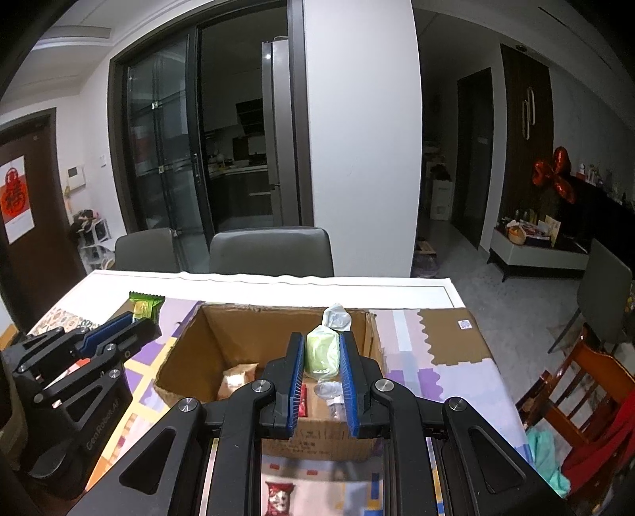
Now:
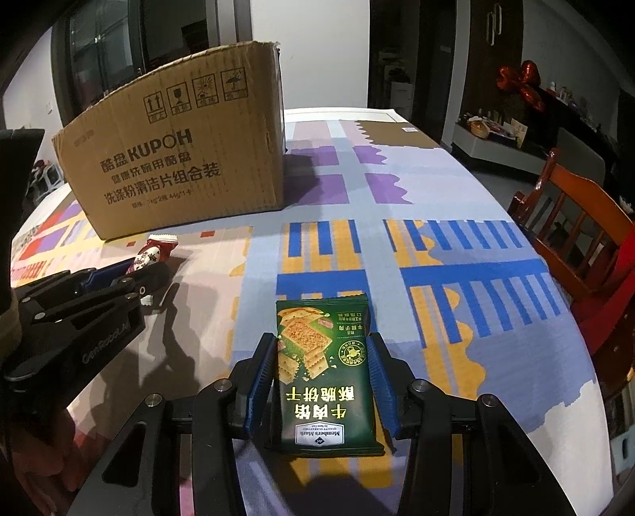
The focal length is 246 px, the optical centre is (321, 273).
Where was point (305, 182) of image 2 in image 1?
hidden
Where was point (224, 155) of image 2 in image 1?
[337, 451]
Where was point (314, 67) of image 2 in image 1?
[368, 187]
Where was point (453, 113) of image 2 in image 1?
[491, 216]
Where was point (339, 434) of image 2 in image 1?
out of view
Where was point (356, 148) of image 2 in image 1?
[420, 375]
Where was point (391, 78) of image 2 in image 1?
[432, 176]
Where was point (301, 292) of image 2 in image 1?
out of view
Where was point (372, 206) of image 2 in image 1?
hidden
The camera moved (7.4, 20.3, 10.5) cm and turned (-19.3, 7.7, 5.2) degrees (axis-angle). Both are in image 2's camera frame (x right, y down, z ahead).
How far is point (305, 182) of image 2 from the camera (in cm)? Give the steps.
Match in image 1: hidden, so can't triangulate
Depth by eye ~ 25.4 cm
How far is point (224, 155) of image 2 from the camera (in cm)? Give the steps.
Match in image 1: (337, 451)
Lens distortion: too large to triangulate
Depth by eye ~ 16.5 cm
